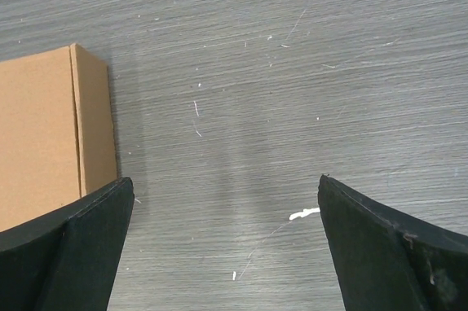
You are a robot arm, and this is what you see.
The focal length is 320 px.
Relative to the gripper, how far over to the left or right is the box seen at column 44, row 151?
My estimate is 16.3 centimetres to the left.

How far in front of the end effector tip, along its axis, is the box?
Close to 9.7 centimetres.

